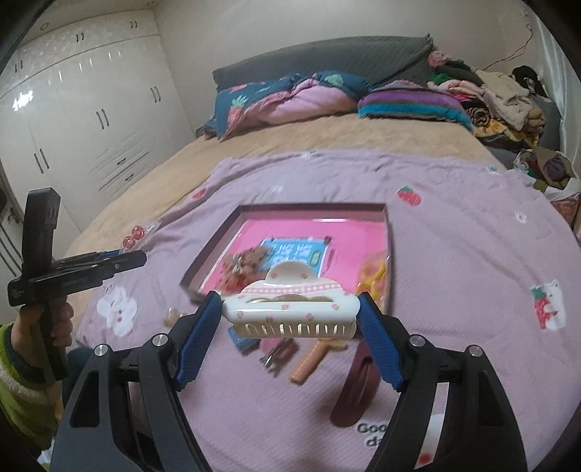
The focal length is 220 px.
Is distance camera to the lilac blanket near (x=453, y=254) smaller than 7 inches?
no
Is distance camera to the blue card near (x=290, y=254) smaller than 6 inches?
no
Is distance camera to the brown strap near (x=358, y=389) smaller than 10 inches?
yes
